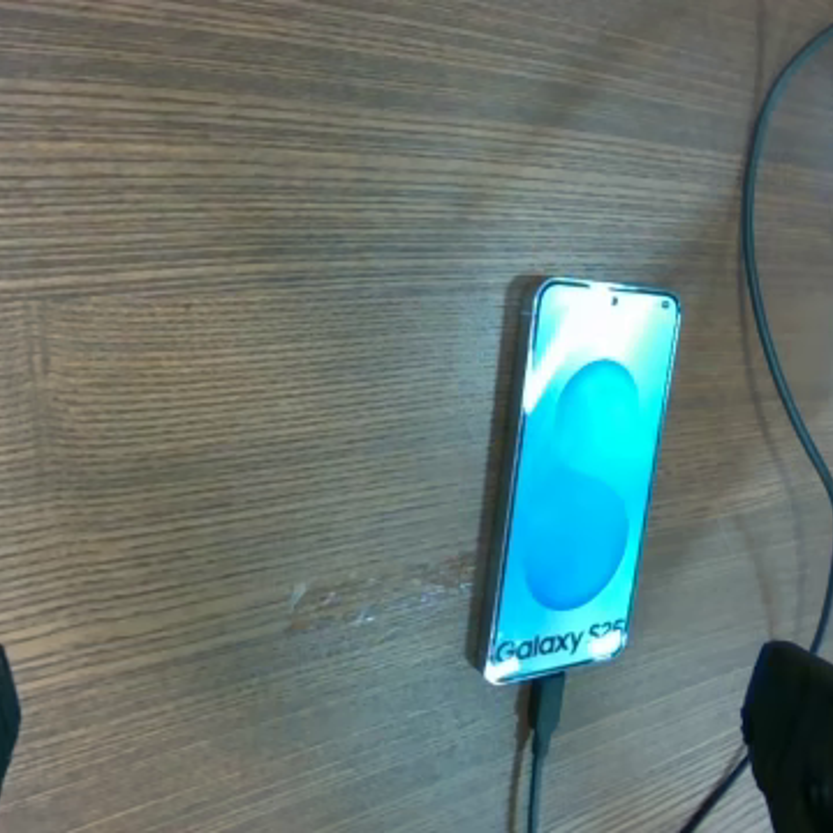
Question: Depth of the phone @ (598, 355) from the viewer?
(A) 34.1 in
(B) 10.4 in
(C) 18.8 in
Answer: B

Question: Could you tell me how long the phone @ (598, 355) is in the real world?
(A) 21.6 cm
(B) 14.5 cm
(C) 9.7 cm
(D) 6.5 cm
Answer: B

